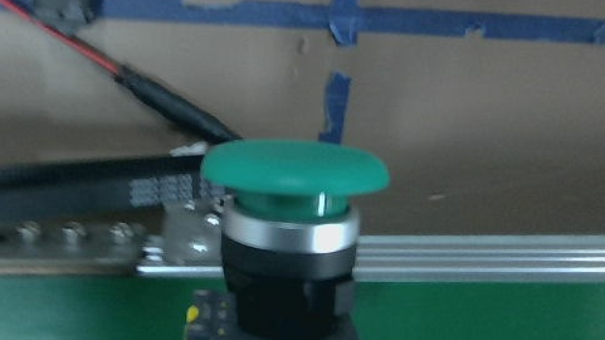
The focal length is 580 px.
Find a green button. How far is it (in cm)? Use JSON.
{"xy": [282, 178], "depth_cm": 12.0}
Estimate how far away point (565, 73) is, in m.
0.23
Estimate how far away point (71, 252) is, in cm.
17.5
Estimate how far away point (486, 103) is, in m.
0.23
